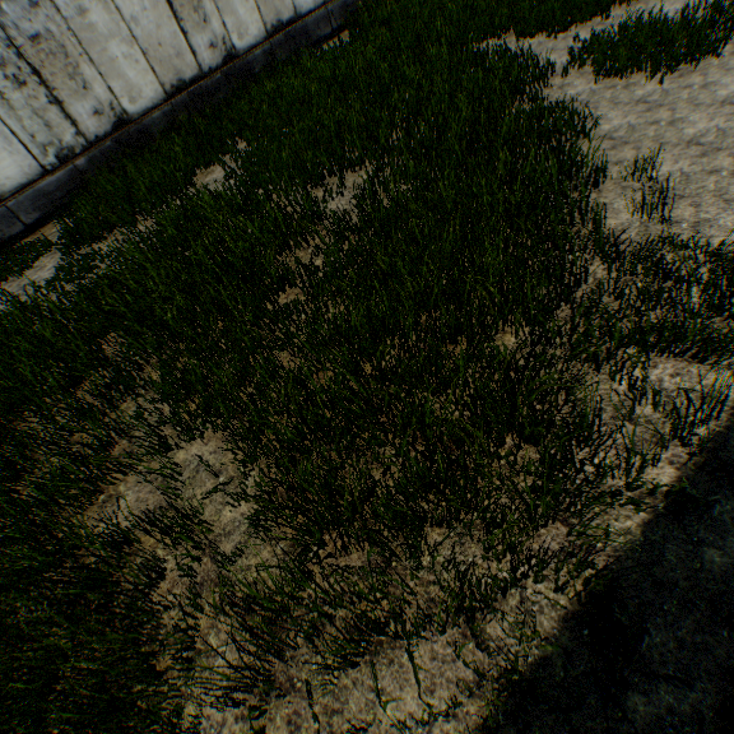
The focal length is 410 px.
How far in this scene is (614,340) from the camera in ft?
10.8

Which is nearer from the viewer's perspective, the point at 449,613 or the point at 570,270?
the point at 449,613

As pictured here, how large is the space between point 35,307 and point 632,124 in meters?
9.89

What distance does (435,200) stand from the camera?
216 inches

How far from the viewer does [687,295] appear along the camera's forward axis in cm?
347

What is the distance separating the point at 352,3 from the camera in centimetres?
1375

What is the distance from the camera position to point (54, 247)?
9164 mm

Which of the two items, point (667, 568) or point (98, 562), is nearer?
point (667, 568)

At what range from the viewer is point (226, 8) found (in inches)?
445

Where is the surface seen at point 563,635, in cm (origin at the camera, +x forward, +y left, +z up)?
(250, -122, -167)

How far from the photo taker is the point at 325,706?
257cm

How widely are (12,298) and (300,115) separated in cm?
737

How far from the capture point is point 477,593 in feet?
8.32

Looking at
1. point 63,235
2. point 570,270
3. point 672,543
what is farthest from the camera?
point 63,235

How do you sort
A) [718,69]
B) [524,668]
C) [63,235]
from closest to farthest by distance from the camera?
[524,668] < [718,69] < [63,235]

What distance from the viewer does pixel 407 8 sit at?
461 inches

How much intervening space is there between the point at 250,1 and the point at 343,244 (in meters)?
10.6

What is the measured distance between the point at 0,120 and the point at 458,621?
511 inches

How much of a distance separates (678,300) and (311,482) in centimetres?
336

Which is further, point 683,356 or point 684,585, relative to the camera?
point 683,356

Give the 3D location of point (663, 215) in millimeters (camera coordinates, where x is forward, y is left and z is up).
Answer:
(4300, -3016, 1528)

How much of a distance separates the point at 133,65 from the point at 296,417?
11525 mm

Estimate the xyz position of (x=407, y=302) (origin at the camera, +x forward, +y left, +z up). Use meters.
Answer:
(4.27, -0.41, 0.66)
